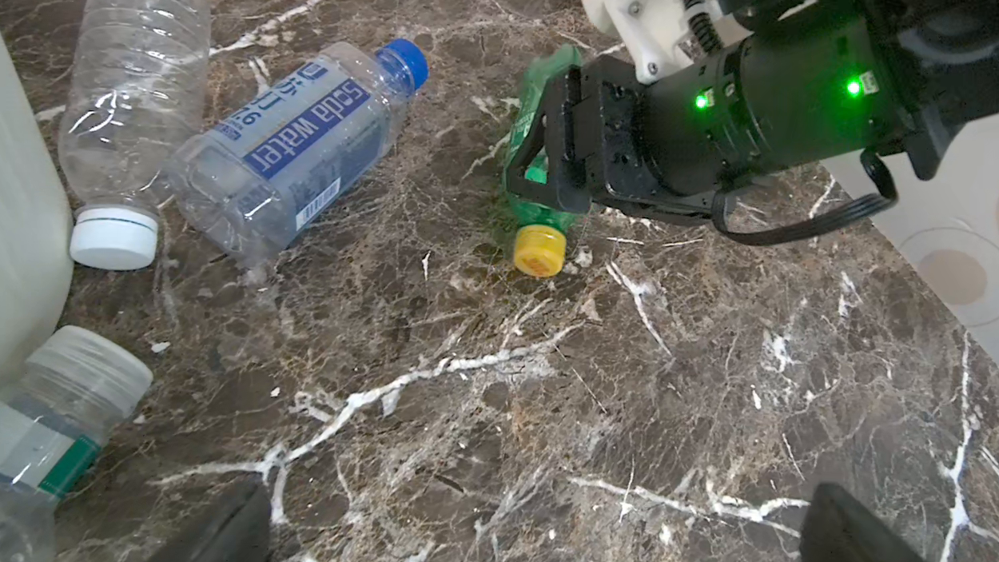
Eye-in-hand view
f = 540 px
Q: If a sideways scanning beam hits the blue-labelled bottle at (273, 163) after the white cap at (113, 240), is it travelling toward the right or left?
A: right
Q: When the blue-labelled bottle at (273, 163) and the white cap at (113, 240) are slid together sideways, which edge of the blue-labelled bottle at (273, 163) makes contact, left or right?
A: left
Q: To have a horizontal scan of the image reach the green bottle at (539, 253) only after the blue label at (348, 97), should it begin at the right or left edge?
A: left
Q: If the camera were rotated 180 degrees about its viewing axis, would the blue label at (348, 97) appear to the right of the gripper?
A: yes
